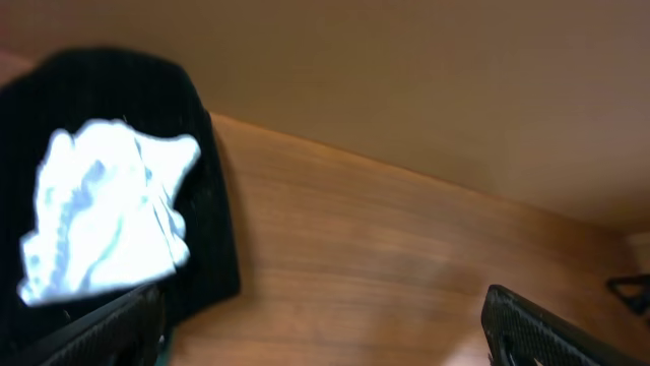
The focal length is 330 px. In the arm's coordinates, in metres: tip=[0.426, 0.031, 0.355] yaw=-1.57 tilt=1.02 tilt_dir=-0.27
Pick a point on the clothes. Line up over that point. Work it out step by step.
Clothes: at (102, 207)
Where the gripper would land: (201, 349)
Gap right in the picture: about -0.111 m
Gap up in the picture: about 0.096 m
Picture right, in the arm's axes = (cos(yaw), sin(yaw)) = (cos(-1.57), sin(-1.57)) = (0.001, -1.000)
Picture up, in the arm's axes = (-sin(yaw), cos(yaw)) = (1.000, 0.001)
Move = gap right * picture right + gap up * picture up = -0.111 * (0.001, -1.000) + 0.096 * (1.000, 0.001) = (0.096, 0.111) m
New position = tip + move = (0.426, 0.031) + (0.096, 0.111) = (0.522, 0.142) m
Distance to move = sqrt(0.096^2 + 0.111^2) = 0.147 m
Already lined up (within 0.02 m)? 0.147 >= 0.02, so no
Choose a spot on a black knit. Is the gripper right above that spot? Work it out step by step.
Black knit: at (208, 244)
Where the gripper would land: (201, 349)
Gap right in the picture: about -0.020 m, after correcting for the viewing angle (in raw pixels, the point is right of the landing spot)
Gap up in the picture: about 0.088 m
Picture right, in the arm's axes = (cos(yaw), sin(yaw)) = (cos(-1.57), sin(-1.57)) = (0.001, -1.000)
Picture up, in the arm's axes = (-sin(yaw), cos(yaw)) = (1.000, 0.001)
Move = gap right * picture right + gap up * picture up = -0.020 * (0.001, -1.000) + 0.088 * (1.000, 0.001) = (0.088, 0.020) m
New position = tip + move = (0.426, 0.031) + (0.088, 0.020) = (0.514, 0.051) m
Distance to move = sqrt(0.088^2 + 0.020^2) = 0.090 m
Lined up (within 0.02 m)? 0.090 >= 0.02, so no
